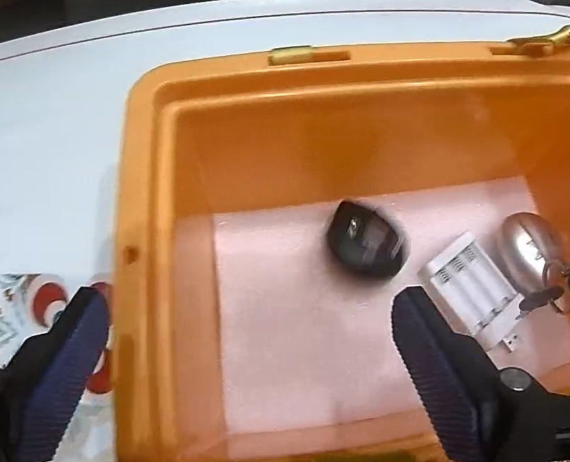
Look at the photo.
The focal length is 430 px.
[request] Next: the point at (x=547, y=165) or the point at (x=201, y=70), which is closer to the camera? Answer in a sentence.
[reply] The point at (x=547, y=165) and the point at (x=201, y=70) differ in depth, and the closer of them is the point at (x=201, y=70).
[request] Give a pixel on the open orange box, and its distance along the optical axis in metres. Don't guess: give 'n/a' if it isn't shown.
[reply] (x=144, y=166), 0.172 m
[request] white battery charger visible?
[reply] yep
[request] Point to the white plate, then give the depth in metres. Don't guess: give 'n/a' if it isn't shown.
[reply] n/a
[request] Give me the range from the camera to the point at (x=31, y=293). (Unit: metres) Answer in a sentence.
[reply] The distance from the camera to the point at (x=31, y=293) is 0.296 m.
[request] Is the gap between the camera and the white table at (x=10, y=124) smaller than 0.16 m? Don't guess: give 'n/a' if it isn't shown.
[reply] nope
